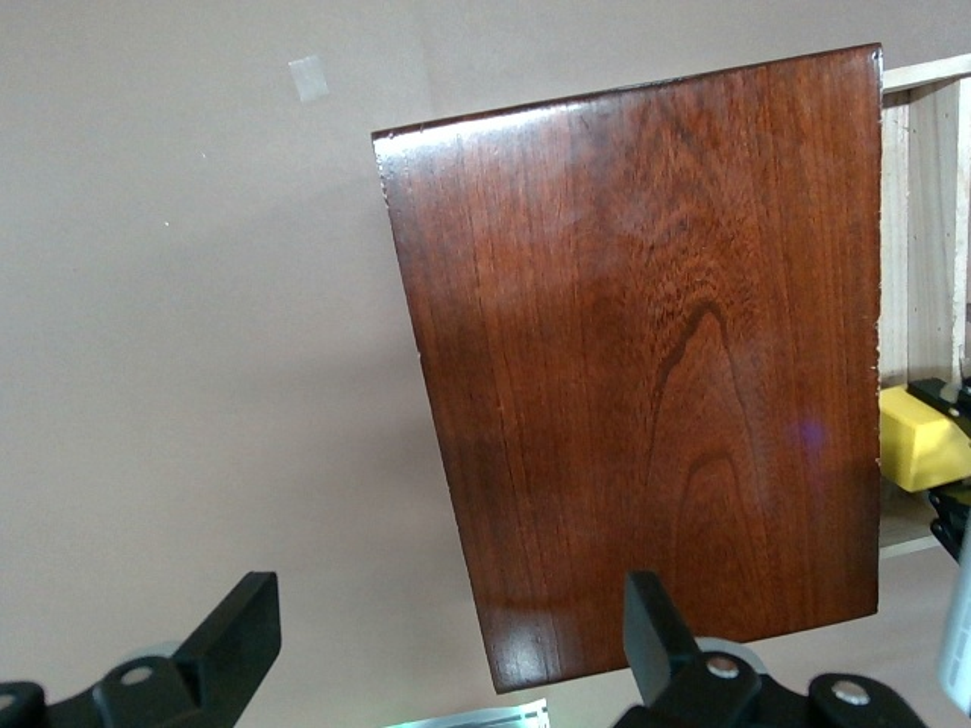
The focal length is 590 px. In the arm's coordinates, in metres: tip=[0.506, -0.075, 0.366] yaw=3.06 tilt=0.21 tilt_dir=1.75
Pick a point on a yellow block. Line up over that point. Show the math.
Yellow block: pixel (926, 451)
Where the gripper would land: (453, 399)
Gap right in the picture ≈ 0.301 m
Gap up in the picture ≈ -0.059 m
Picture right, in the arm's axes = (cos(yaw), sin(yaw)) = (cos(3.06), sin(3.06)) = (-0.997, 0.082)
Picture up, in the arm's axes = (-sin(yaw), cos(yaw)) = (-0.082, -0.997)
Move = gap right × picture right + gap up × picture up = 0.301 × (-0.997, 0.082) + (-0.059) × (-0.082, -0.997) = (-0.295, 0.084) m
Target = tip + move = (0.506, -0.075) + (-0.295, 0.084) = (0.211, 0.009) m
Length of the move = √((-0.295)² + 0.084²) = 0.307 m
Lined up before the move (within 0.02 m)? 0.307 ≥ 0.02, so no
